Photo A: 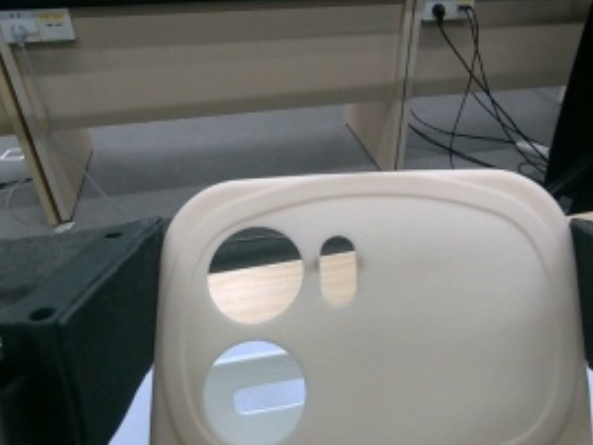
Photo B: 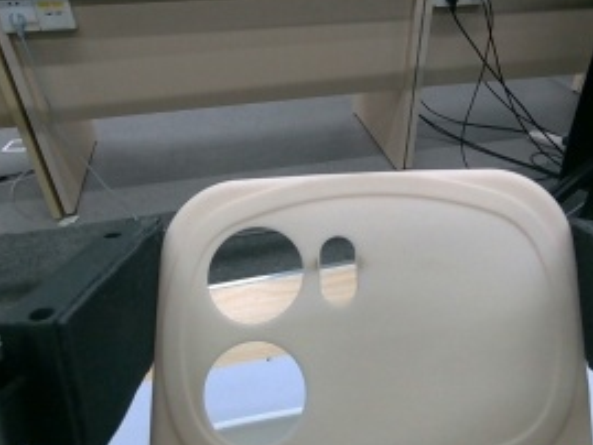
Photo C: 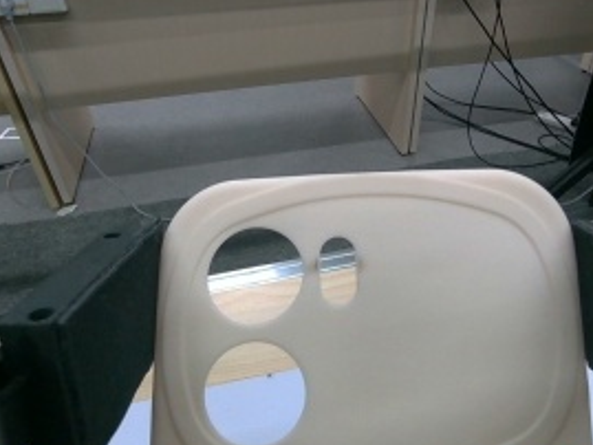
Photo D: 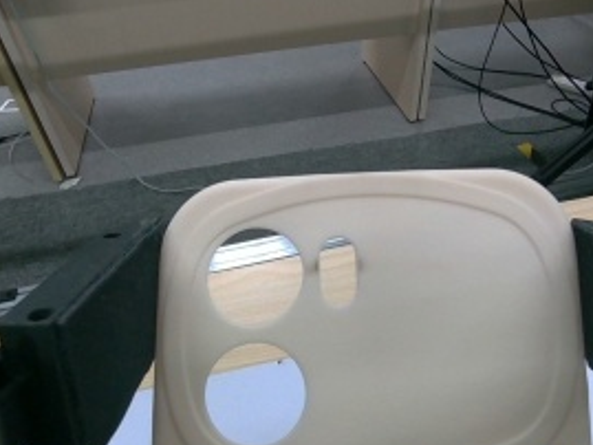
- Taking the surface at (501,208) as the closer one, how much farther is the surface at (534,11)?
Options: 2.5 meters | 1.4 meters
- 1.4 meters
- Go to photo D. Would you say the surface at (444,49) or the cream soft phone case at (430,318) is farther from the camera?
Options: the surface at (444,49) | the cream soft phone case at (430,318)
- the surface at (444,49)
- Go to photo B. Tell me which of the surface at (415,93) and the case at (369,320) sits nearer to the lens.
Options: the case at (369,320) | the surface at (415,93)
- the case at (369,320)
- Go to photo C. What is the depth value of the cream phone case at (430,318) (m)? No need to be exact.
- 0.1 meters
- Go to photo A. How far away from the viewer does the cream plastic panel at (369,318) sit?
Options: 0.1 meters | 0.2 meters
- 0.1 meters
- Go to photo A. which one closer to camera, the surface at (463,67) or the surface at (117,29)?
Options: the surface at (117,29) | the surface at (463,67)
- the surface at (117,29)
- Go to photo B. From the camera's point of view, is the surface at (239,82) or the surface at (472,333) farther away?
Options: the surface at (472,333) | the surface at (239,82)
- the surface at (239,82)
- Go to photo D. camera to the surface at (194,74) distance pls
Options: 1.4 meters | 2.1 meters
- 2.1 meters
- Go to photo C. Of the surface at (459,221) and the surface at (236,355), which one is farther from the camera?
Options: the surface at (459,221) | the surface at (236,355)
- the surface at (236,355)
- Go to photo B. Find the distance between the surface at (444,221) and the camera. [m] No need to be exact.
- 0.1 meters
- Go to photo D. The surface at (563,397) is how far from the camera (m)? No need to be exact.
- 0.1 meters
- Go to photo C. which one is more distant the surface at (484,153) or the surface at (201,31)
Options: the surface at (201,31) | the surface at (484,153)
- the surface at (484,153)
